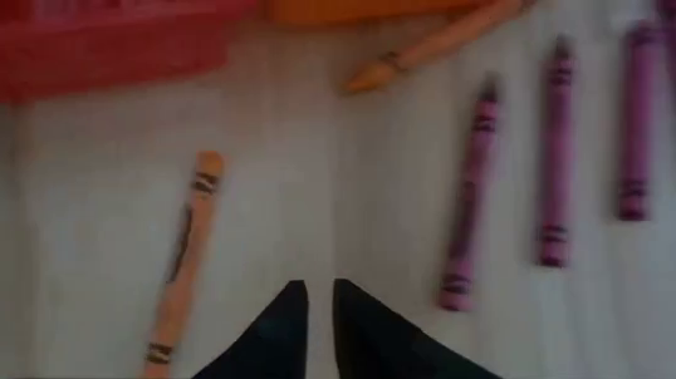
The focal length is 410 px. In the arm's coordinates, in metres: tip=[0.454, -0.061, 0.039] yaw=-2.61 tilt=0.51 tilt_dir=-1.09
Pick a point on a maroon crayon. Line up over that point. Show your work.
Maroon crayon: at (456, 284)
Spot straight below the gripper: (307, 295)
Offset right in the picture ≈ 0.056 m
Offset up in the picture ≈ 0.004 m
Picture right, in the arm's axes = (cos(yaw), sin(yaw)) = (cos(-2.61), sin(-2.61)) = (-0.862, -0.507)
Picture up, in the arm's axes = (-sin(yaw), cos(yaw)) = (0.507, -0.862)
Move = offset right · picture right + offset up · picture up = 0.056 · (-0.862, -0.507) + 0.004 · (0.507, -0.862) = (-0.046, -0.032) m
Goal = tip + move = (0.454, -0.061) + (-0.046, -0.032) = (0.408, -0.093) m
Length of the move = √((-0.046)² + (-0.032)²) = 0.056 m
Lined up to begin with (within 0.02 m)? 0.056 ≥ 0.02, so no
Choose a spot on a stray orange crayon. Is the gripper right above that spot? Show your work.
Stray orange crayon: at (475, 24)
Spot straight below the gripper: (307, 295)
Offset right in the picture ≈ 0.066 m
Offset up in the picture ≈ 0.105 m
Picture right, in the arm's axes = (cos(yaw), sin(yaw)) = (cos(-2.61), sin(-2.61)) = (-0.862, -0.507)
Picture up, in the arm's axes = (-sin(yaw), cos(yaw)) = (0.507, -0.862)
Move = offset right · picture right + offset up · picture up = 0.066 · (-0.862, -0.507) + 0.105 · (0.507, -0.862) = (-0.004, -0.124) m
Goal = tip + move = (0.454, -0.061) + (-0.004, -0.124) = (0.450, -0.185) m
Length of the move = √((-0.004)² + (-0.124)²) = 0.124 m
Lined up (within 0.02 m)? 0.124 ≥ 0.02, so no
